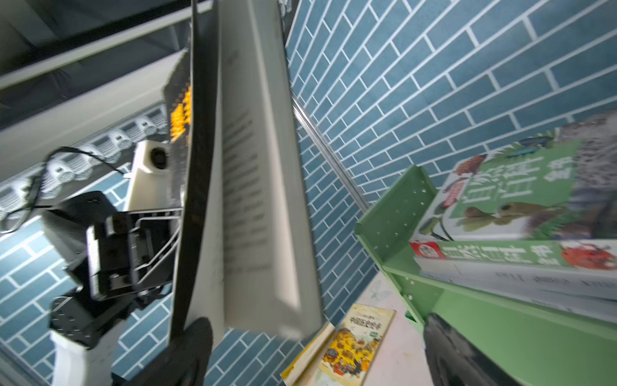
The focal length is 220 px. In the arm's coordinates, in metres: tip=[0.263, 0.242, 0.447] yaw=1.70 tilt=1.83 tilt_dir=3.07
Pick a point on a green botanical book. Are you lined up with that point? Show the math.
Green botanical book: at (514, 190)
Spot straight below the gripper: below the picture
Error right in the picture ~ 0.201 m
Error up in the picture ~ 0.143 m
Picture right, in the arm's axes = (cos(yaw), sin(yaw)) = (cos(1.70), sin(1.70)) = (-0.129, 0.992)
Picture up, in the arm's axes = (-sin(yaw), cos(yaw)) = (-0.992, -0.129)
Move = error right * picture right + error up * picture up = 0.201 * (-0.129, 0.992) + 0.143 * (-0.992, -0.129) = (-0.168, 0.181) m
New position = tip + move = (0.263, 0.242) + (-0.168, 0.181) = (0.095, 0.423) m
Distance to move = sqrt((-0.168)**2 + 0.181**2) = 0.247 m
Lined up (within 0.02 m)? 0.247 >= 0.02, so no
